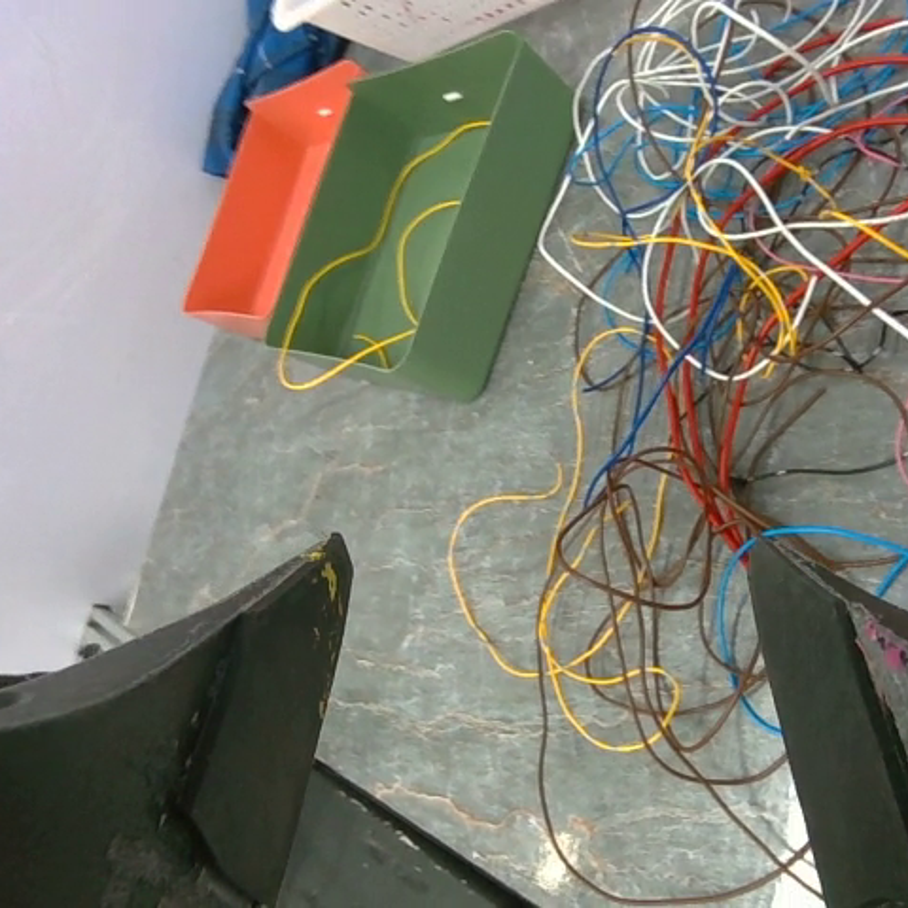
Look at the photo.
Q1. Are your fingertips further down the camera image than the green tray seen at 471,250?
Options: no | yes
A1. yes

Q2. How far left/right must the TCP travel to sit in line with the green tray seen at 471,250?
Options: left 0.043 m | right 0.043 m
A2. left 0.043 m

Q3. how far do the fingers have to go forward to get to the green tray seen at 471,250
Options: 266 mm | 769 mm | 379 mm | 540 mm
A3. 266 mm

